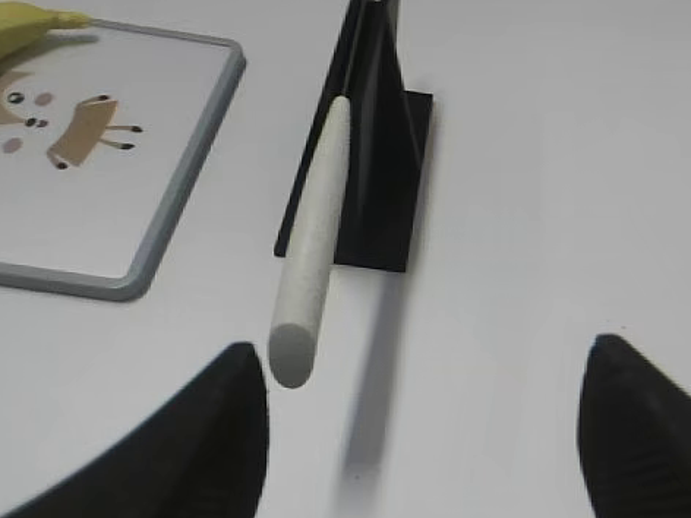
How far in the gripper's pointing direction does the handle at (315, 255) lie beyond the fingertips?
16 cm
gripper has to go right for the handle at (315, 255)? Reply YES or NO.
NO
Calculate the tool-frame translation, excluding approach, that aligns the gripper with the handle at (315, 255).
4 cm left, then 5 cm down
